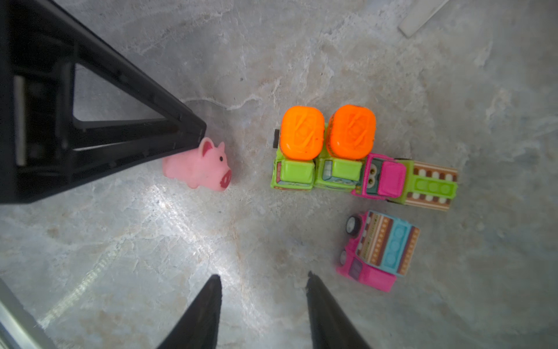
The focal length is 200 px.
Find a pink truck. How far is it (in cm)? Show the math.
Position in the image: (376, 255)
Edge pixels: (364, 284), (387, 215)
Size in pixels = √((387 − 364)² + (284 − 215)²) = 73 px
Physical size ≈ 4.2 cm
Depth = focal length × physical size ÷ size in pixels = 200 × 4.2 ÷ 73 = 11.5 cm
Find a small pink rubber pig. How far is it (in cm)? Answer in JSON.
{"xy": [198, 166], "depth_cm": 12.1}
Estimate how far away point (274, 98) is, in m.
0.150
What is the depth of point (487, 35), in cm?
15.0
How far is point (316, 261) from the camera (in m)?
0.146
